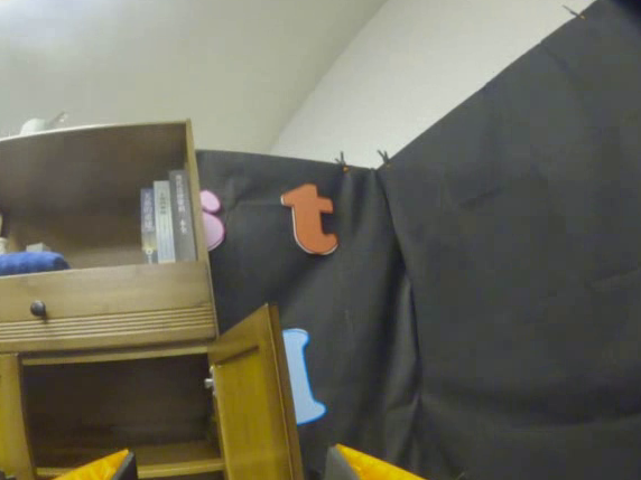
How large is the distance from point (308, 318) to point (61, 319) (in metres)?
0.724

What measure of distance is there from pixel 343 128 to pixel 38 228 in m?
1.673

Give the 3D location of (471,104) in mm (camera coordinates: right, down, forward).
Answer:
(582, -580, 1182)

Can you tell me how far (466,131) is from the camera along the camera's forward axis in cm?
119.5

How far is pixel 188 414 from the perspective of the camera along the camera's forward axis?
2.458ft

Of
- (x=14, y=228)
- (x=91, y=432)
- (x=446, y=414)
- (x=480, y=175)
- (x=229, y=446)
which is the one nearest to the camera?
(x=229, y=446)

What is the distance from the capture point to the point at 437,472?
0.949m

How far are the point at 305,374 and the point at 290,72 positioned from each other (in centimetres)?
216.9

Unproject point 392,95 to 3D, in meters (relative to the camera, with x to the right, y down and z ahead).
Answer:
(0.402, -0.832, 1.690)

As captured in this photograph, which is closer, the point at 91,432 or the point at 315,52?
the point at 91,432

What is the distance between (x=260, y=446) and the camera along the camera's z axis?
0.301 m

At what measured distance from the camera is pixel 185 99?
7.123ft

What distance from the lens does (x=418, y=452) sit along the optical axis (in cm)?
101.8

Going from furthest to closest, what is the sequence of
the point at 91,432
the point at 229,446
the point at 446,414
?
1. the point at 446,414
2. the point at 91,432
3. the point at 229,446

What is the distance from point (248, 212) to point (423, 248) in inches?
24.41

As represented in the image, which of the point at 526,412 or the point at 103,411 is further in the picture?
the point at 526,412

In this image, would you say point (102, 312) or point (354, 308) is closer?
point (102, 312)

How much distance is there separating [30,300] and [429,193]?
1.260 metres

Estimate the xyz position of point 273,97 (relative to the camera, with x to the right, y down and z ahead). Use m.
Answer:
(-0.265, -1.169, 2.415)

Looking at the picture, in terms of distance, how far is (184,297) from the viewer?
1.719 ft

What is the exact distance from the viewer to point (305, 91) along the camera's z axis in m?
2.433

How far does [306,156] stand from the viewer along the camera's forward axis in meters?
2.288

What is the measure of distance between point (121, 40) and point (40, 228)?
1.573 m
